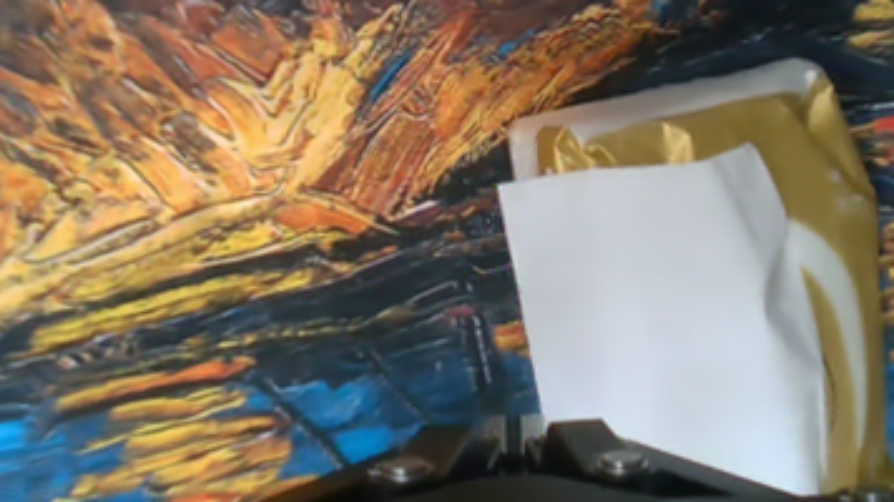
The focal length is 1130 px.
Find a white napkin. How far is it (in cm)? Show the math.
Position in the image: (654, 247)
Edges: (533, 359), (813, 313)
Span in the image = √((813 - 533)² + (359 - 313)²) = 284 px
Actual span ≈ 7.4 cm
Distance from the camera = focal length · actual span / span in the image = 1130 · 7.4 / 284 = 29.4 cm
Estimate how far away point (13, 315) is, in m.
0.29
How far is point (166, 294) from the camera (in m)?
0.30
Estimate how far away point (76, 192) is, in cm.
29.0
